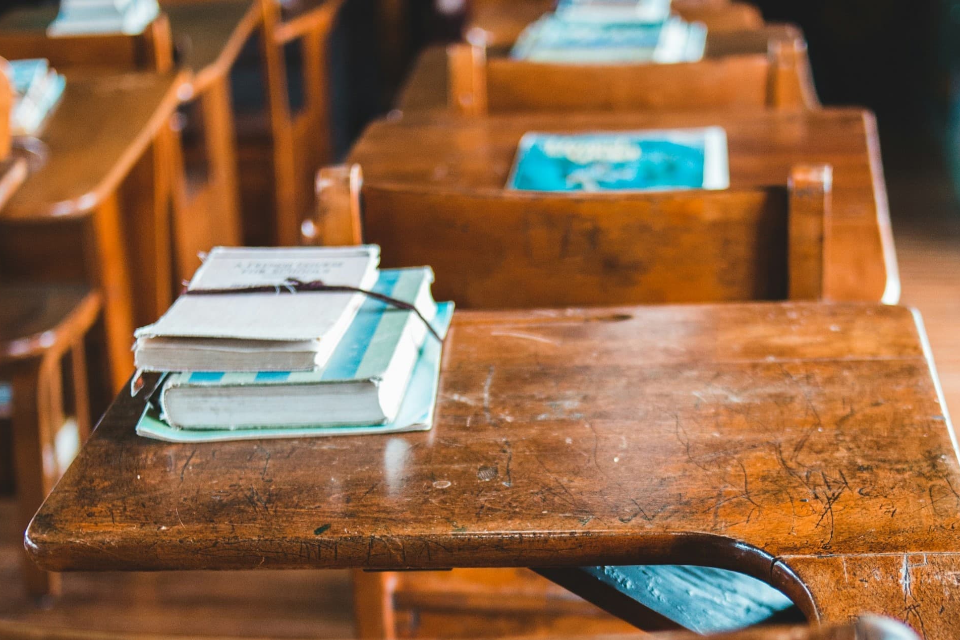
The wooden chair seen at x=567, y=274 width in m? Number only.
0.43

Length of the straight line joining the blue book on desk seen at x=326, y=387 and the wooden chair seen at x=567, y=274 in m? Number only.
0.31

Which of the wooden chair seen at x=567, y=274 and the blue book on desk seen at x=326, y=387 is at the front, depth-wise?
blue book on desk

